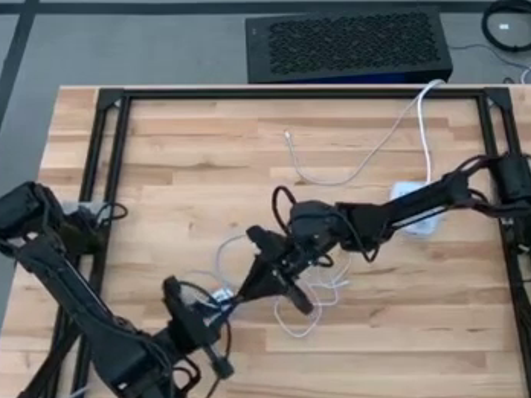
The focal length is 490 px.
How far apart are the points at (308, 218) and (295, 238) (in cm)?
8.7
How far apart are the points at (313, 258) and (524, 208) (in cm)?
34.1
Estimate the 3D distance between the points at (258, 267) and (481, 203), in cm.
38.1
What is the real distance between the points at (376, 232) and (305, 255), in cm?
12.5
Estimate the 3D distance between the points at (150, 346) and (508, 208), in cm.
54.0
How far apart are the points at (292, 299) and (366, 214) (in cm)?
18.5
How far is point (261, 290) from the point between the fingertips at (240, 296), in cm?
4.2
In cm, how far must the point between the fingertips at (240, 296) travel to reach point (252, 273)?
4.5
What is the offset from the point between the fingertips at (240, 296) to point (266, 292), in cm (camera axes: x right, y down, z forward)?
4.5, -0.9, -0.4
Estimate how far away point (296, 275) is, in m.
0.847
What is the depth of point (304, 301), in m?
0.774
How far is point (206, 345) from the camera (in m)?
0.765
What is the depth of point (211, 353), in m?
0.763
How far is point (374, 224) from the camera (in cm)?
79.6
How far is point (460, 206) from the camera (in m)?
0.718
